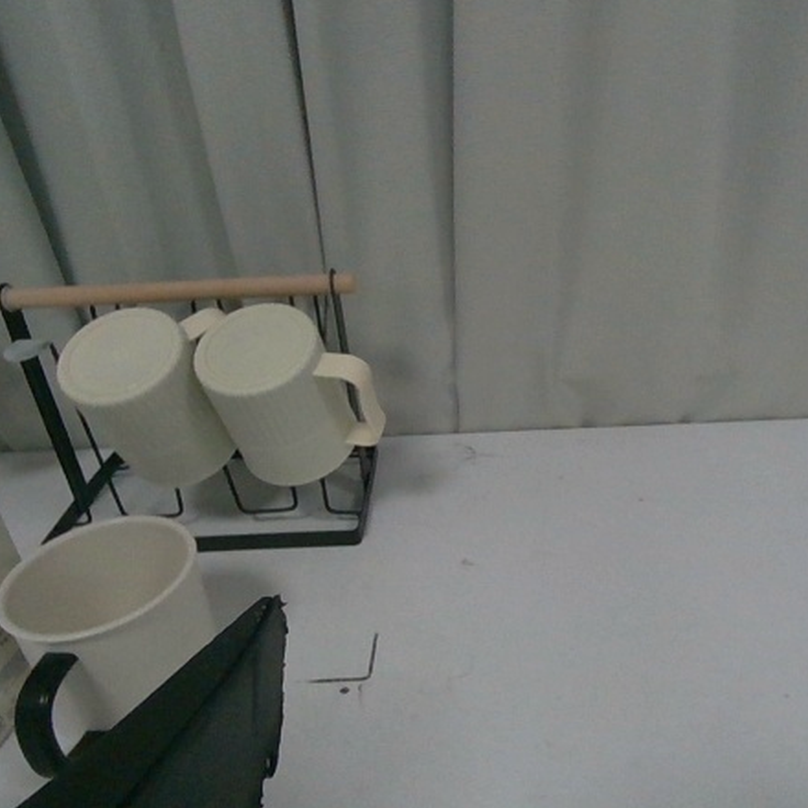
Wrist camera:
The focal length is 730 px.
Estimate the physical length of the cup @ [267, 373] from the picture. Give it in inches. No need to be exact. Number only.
5

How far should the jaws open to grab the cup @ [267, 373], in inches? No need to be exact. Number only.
3

